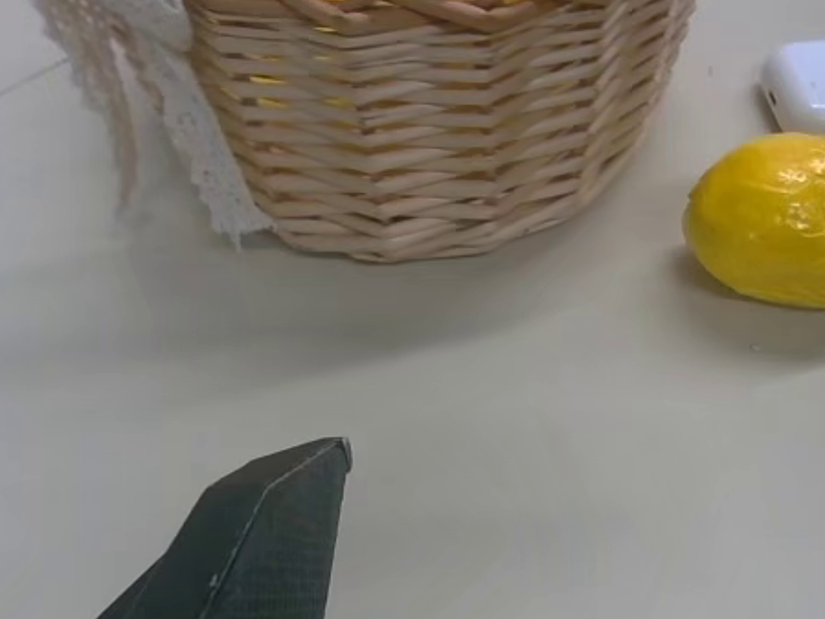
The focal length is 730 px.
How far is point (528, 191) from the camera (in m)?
0.235
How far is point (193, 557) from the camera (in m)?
0.065
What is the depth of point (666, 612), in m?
0.197
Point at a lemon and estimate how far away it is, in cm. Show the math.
Location: (802, 219)
Opposite edges: (807, 135), (807, 305)
Span in the image = 305 − 135 = 170 px
Physical span ≈ 5.3 cm
Distance from the camera = focal length × physical span / span in the image = 730 × 5.3 / 170 = 22.8 cm
